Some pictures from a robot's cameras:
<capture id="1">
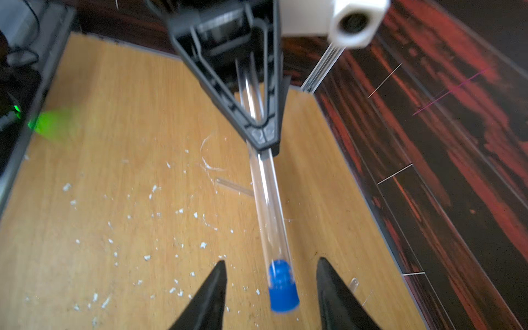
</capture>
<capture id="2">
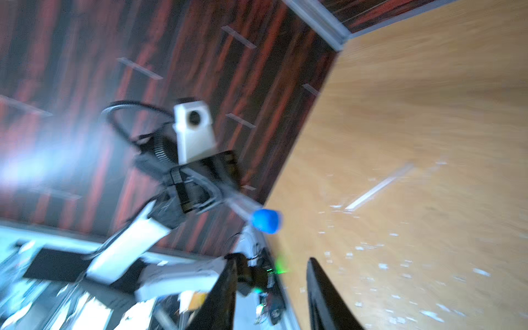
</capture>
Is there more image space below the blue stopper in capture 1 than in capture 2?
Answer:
No.
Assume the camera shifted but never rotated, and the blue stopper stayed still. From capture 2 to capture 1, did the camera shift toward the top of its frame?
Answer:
Yes.
